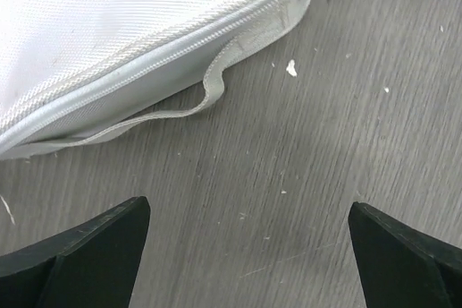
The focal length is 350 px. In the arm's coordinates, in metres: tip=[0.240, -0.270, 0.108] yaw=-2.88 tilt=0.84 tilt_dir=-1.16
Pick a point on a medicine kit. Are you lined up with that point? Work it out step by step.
Medicine kit: at (100, 30)
Spot straight below the gripper: (270, 184)
Error right in the image ≈ -0.065 m
Error up in the image ≈ 0.074 m
Image right, in the arm's axes = (cos(yaw), sin(yaw)) = (cos(-2.88), sin(-2.88)) = (-0.966, -0.259)
Image up, in the arm's axes = (-sin(yaw), cos(yaw)) = (0.259, -0.966)
Move = error right × image right + error up × image up = -0.065 × (-0.966, -0.259) + 0.074 × (0.259, -0.966) = (0.082, -0.055) m
Target = tip + move = (0.240, -0.270) + (0.082, -0.055) = (0.322, -0.325) m
Length of the move = √(0.082² + (-0.055)²) = 0.099 m
Lined up (within 0.02 m)? 0.099 ≥ 0.02, so no
